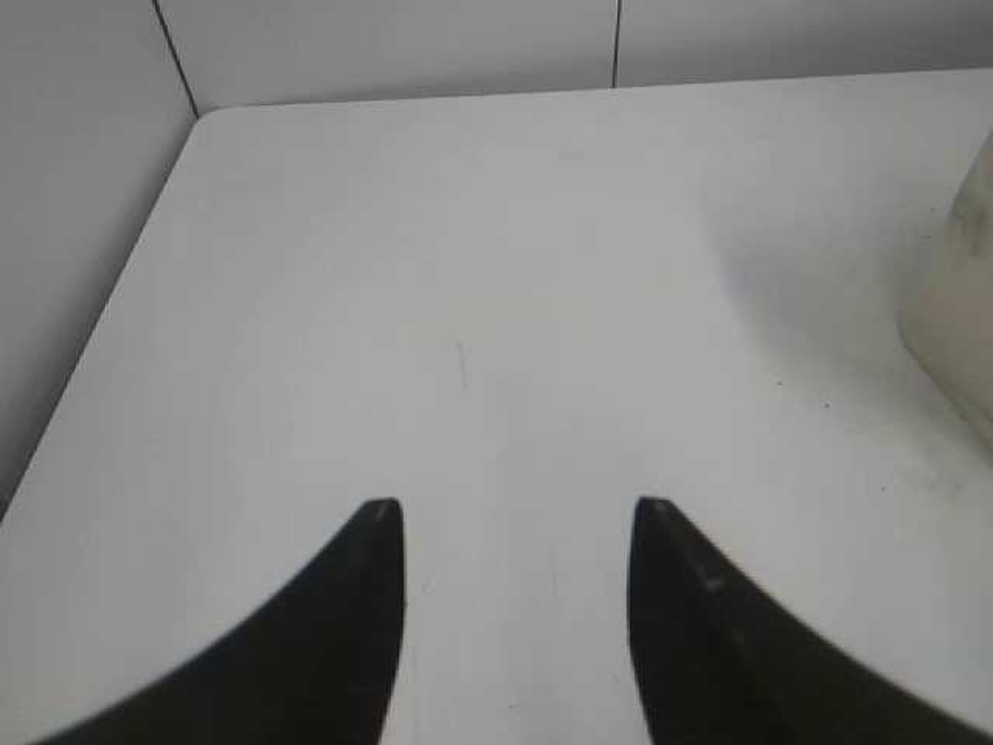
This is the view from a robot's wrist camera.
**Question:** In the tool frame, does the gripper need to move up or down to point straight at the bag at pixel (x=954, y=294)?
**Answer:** The gripper should go down.

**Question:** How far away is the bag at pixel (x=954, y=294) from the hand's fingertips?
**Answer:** 14.0 in away.

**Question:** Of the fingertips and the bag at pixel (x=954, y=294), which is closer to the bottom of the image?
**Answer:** The fingertips are nearer the bottom of the image than the bag at pixel (x=954, y=294).

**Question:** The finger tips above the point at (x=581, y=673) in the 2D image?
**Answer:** Yes.

